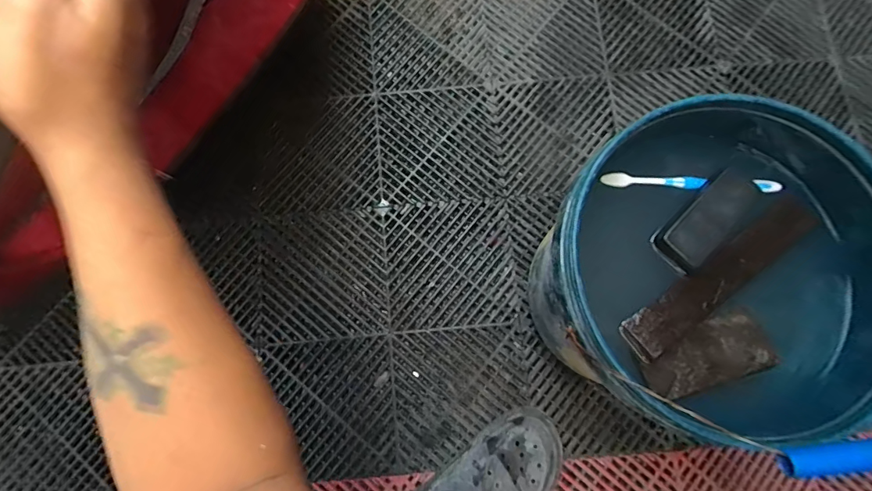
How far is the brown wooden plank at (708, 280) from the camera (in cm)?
45.7
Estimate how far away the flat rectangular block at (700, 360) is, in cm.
44.7
